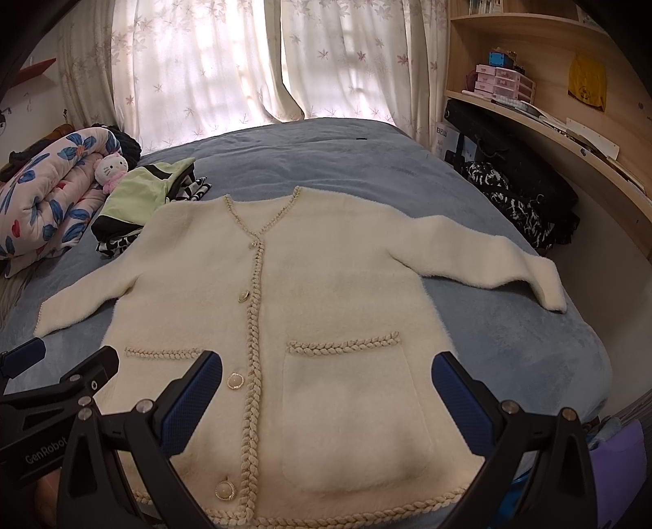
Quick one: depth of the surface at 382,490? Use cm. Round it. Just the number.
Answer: 17
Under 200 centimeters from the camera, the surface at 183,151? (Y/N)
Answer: Y
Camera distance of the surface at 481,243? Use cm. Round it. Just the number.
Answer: 43
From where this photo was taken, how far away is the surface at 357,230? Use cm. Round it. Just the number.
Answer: 46
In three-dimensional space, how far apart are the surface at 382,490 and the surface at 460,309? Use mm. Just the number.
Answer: 269
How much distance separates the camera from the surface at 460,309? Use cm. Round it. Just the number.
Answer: 33
